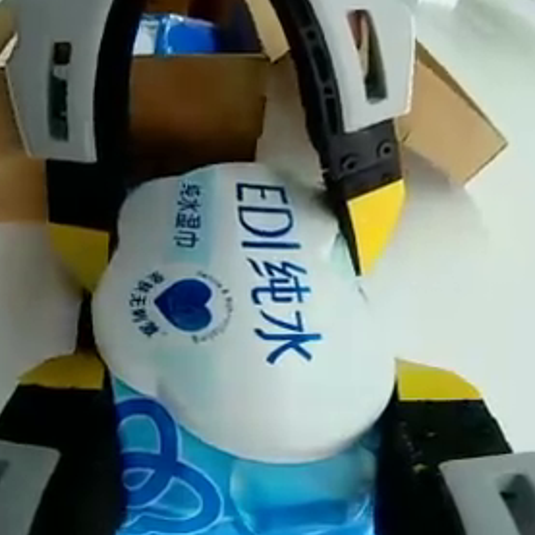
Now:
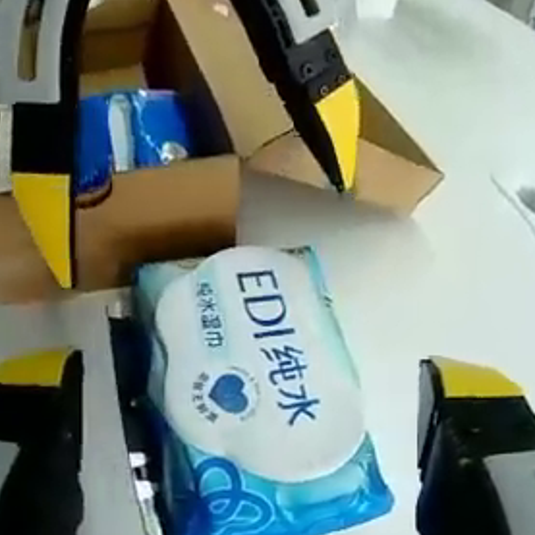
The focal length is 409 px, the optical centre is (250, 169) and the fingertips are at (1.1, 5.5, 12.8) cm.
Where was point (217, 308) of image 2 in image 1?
[200, 209]
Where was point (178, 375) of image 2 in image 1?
[121, 271]
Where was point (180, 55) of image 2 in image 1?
out of view
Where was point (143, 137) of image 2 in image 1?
[166, 47]
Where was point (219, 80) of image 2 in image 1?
[260, 8]
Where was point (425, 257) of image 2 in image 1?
[477, 233]
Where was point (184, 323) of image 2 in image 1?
[151, 217]
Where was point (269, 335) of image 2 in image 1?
[263, 246]
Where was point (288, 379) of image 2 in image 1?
[279, 301]
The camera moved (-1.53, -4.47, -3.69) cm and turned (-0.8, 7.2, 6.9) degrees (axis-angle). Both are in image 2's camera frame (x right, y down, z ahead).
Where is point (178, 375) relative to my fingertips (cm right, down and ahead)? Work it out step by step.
In image 1: (121, 271)
Lens distortion: significant, but it mostly cancels in the depth
Corrected for the turn = (121, 271) rotated by (0.8, -7.2, -6.9) degrees = (76, 288)
Disparity in x = 76 − 178 = -102 px
Pixels from centre = 76 − 250 = -174 px
Depth = (focal length × move right − pixels from centre × move ahead) / disparity = (409 × (-1.53) − (-174) × (-3.69)) / (-102) = (-625.77 − 642.06) / (-102) = -1267.83 / (-102) = 12.4 cm
Right of the camera ≈ -2.5 cm
Down from the camera ≈ 6.9 cm
Offset = (right, down, depth) − fingertips = (-2.5, 6.9, 12.4) − (1.1, 5.5, 12.8) = (-3.6, 1.4, -0.4) cm
Between the fingers? maybe
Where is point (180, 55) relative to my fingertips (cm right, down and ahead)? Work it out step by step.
In image 1: out of view, so can't triangulate
Depth ≈ 31.6 cm
Right of the camera ≈ -5.7 cm
Down from the camera ≈ -9.3 cm
Offset = (right, down, depth) − fingertips = (-5.7, -9.3, 31.6) − (1.1, 5.5, 12.8) = (-6.8, -14.8, 18.8) cm
Between the fingers? no
